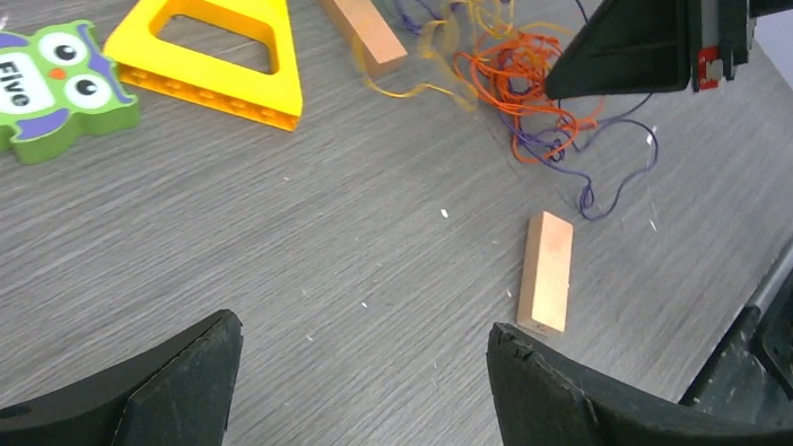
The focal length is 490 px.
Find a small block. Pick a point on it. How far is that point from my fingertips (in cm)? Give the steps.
Where the fingertips would meet: pixel (362, 331), depth ≈ 14.9 cm
Small block: pixel (543, 289), depth ≈ 28.8 cm
Forward = object depth - fingertip depth = 28.8 - 14.9 = 13.9 cm
Right of the fingertips ≈ 10.4 cm
Down from the fingertips ≈ -0.8 cm
Total distance = √(forward² + right² + down²) = √(13.9² + 10.4² + (-0.8)²) = 17.4 cm
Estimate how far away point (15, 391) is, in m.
0.185
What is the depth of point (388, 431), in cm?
23.8
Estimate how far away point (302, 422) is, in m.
0.224
